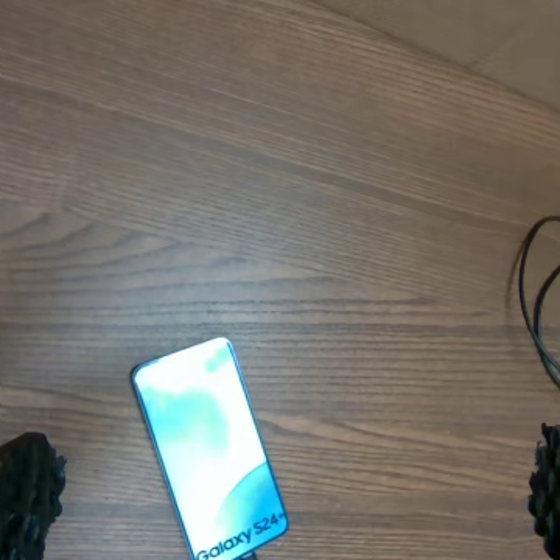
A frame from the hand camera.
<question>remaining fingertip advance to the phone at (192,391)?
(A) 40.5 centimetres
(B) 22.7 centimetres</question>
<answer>(B)</answer>
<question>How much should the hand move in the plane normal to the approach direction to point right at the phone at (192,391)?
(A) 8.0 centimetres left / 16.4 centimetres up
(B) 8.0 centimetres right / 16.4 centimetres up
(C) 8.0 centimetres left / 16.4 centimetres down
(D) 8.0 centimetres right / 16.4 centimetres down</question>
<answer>(C)</answer>
